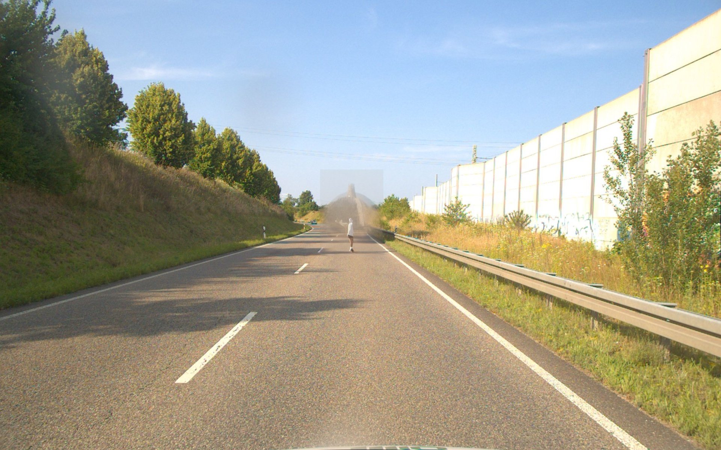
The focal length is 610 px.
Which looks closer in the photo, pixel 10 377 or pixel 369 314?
pixel 10 377

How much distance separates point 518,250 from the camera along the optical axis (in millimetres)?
22728

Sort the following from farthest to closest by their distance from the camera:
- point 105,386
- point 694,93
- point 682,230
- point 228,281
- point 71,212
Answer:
point 71,212 → point 694,93 → point 228,281 → point 682,230 → point 105,386

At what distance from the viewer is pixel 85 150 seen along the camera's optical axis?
33.3 metres

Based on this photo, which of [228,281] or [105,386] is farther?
[228,281]

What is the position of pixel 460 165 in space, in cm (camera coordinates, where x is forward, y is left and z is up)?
(6342, -979, 559)

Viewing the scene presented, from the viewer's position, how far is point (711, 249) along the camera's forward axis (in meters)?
12.6

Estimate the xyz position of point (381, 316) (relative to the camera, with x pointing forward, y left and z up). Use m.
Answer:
(9.80, -0.25, -1.47)

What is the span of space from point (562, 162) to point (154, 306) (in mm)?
28001

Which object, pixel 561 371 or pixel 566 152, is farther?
pixel 566 152

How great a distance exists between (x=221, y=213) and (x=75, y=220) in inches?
1209

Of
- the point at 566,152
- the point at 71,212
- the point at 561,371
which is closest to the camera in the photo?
the point at 561,371

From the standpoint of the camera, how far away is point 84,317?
917cm

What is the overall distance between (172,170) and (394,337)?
50.0 meters

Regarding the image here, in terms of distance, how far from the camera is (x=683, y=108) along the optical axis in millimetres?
16982

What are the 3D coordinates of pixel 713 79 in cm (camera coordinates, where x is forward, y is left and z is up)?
(1549, -887, 346)

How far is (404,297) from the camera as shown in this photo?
1212cm

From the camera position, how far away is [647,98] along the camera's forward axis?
1916 centimetres

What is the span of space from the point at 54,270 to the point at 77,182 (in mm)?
10319

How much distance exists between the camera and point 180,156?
164ft

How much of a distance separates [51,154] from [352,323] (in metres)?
18.0

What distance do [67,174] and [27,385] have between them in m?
20.4

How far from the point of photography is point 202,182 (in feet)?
195
